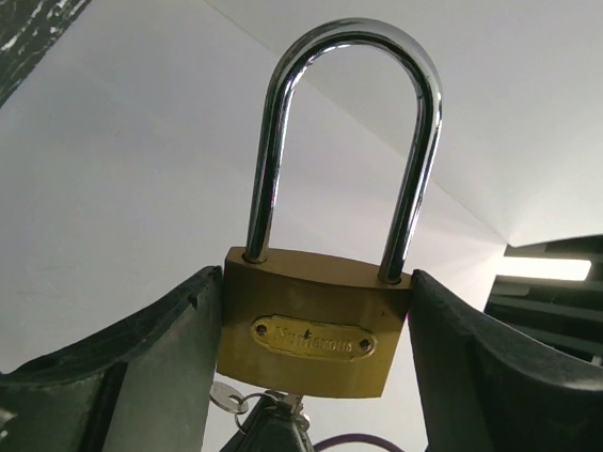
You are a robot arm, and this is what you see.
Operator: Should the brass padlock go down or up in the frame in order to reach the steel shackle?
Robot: Up.
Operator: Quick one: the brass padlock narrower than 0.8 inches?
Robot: No.
